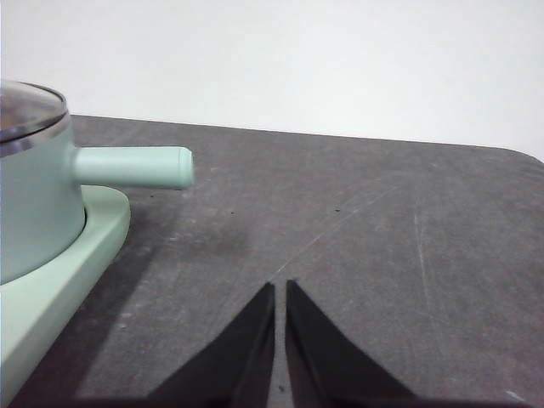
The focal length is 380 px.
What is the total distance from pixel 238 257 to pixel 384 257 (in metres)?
0.148

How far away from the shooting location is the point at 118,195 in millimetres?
345

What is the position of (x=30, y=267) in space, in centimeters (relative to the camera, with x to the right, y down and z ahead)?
(-16.1, 4.2, 24.9)

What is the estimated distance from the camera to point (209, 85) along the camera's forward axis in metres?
0.696

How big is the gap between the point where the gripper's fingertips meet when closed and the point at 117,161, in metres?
0.189

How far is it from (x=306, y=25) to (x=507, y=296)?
50.9 centimetres

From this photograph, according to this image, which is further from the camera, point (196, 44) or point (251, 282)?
point (196, 44)

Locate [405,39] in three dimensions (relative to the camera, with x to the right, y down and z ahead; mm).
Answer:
(214, -275, 647)

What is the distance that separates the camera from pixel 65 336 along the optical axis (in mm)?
275

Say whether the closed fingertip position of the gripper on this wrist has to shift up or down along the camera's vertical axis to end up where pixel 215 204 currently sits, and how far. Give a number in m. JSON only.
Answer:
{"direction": "up", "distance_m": 0.028}

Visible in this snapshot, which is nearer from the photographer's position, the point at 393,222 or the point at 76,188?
the point at 76,188

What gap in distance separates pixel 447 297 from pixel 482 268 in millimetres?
70

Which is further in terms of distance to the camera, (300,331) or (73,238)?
(73,238)

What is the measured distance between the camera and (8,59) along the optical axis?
69.1cm

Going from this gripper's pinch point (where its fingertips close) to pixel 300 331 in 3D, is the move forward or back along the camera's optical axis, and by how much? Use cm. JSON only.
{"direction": "back", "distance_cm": 3.4}

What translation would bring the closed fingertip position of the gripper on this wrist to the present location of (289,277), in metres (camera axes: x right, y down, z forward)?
(0.009, 0.039, 0.228)

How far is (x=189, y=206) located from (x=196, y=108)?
32.6 centimetres

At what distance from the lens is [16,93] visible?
272 mm

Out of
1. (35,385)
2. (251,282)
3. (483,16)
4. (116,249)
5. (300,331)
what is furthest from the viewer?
(483,16)

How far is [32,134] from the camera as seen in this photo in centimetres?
22.9

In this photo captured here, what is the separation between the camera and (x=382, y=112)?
0.705m

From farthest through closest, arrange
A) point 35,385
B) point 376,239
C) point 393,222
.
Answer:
1. point 393,222
2. point 376,239
3. point 35,385

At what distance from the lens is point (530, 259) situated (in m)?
0.402

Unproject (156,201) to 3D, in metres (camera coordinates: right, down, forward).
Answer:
(-0.144, -0.001, 0.455)

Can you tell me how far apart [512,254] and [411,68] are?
15.28 inches

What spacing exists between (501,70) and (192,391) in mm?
761

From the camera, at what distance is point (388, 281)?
35.5 centimetres
